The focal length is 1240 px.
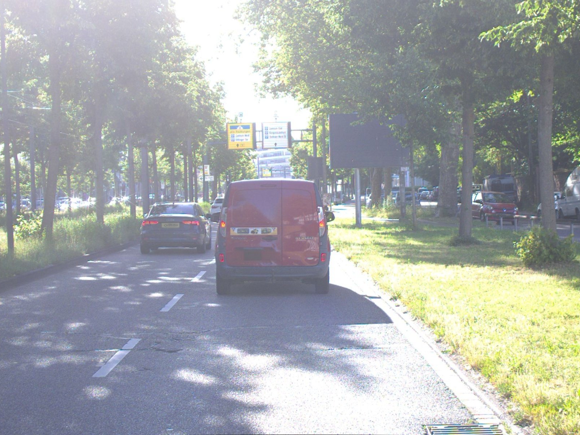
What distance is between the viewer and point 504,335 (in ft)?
40.2

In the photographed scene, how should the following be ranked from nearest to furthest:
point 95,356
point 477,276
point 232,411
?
1. point 232,411
2. point 95,356
3. point 477,276

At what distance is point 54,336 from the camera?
13708 millimetres

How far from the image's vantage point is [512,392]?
29.9 feet

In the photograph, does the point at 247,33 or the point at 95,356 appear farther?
the point at 247,33

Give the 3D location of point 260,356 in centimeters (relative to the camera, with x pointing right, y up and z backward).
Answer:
(-29, -134, -1203)

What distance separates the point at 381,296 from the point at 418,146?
79.1 feet

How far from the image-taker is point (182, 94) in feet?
167

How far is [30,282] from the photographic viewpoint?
861 inches

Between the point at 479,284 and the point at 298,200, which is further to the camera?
the point at 479,284

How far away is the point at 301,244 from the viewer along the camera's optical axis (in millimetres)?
18043

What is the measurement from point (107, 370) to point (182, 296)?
7905 mm

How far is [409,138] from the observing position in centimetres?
4301

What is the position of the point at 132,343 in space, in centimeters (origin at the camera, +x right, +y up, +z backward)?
(-165, -131, -1301)

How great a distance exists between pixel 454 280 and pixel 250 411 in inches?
455

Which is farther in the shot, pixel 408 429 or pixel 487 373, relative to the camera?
pixel 487 373

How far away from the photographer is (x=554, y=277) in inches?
792

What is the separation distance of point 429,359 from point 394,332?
2.30 m

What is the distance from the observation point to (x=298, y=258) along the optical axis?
18.0 metres

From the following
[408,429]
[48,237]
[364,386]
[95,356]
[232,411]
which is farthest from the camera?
[48,237]

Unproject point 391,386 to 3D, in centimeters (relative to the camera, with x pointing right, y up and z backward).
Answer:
(83, -136, -1011)

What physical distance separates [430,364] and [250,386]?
204 centimetres

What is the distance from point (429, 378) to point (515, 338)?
1696 millimetres
